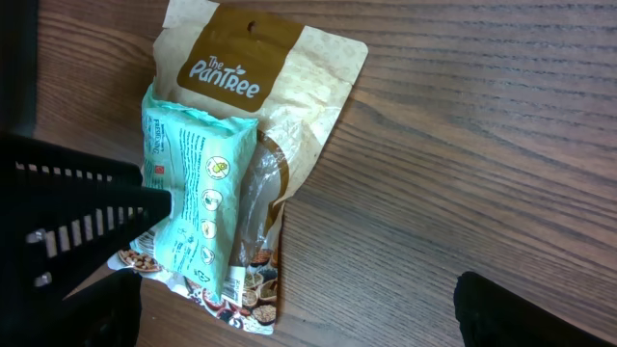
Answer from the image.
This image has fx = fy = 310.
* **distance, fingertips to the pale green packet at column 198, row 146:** 4.2 in.
